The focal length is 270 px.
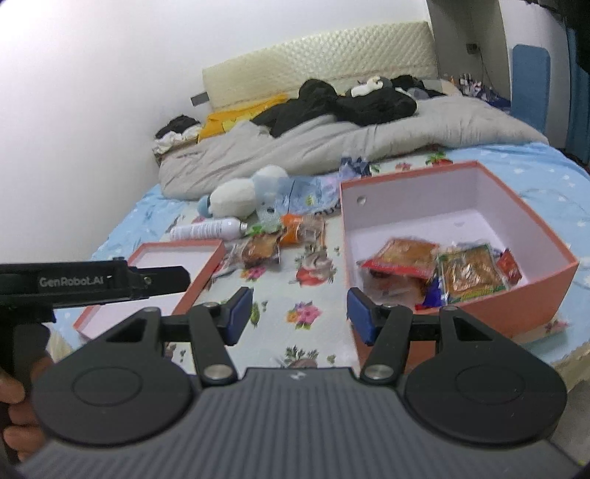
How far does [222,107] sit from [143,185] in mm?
867

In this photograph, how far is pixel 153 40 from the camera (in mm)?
1704

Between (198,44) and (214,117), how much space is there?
2.270ft

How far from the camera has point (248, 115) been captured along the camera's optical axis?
1.748 metres

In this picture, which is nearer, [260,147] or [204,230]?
[204,230]

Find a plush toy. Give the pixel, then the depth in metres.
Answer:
[236,195], 0.665 metres

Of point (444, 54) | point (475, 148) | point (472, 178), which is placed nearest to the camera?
point (472, 178)

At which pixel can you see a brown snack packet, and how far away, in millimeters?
[260,251], 552 millimeters

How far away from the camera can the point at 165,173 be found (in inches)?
47.06

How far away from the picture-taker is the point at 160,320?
0.081 m

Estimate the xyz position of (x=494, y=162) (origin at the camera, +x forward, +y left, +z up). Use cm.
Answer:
(64.6, -57.9, 19.7)

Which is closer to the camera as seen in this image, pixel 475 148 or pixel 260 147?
pixel 475 148

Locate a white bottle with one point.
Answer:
(210, 230)

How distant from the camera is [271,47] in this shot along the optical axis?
67.14 inches

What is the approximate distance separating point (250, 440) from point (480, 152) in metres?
0.925

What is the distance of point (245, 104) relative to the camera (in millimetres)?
1939

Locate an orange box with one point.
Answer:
(545, 240)

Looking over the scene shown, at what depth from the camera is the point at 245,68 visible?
1.794 metres

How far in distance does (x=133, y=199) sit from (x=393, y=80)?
1910mm

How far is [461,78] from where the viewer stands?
5.338 ft

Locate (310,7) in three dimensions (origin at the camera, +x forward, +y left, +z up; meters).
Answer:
(1.545, -0.083, 1.645)
